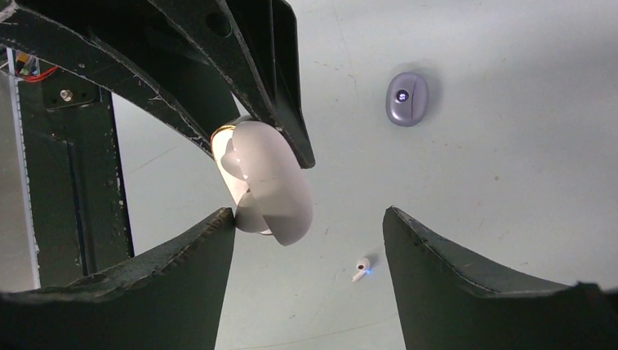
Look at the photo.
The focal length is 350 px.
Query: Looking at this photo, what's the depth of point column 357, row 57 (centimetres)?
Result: 43.3 cm
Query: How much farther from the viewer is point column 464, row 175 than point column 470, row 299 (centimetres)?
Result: 35.0 cm
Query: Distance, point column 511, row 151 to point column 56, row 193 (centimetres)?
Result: 56.7 cm
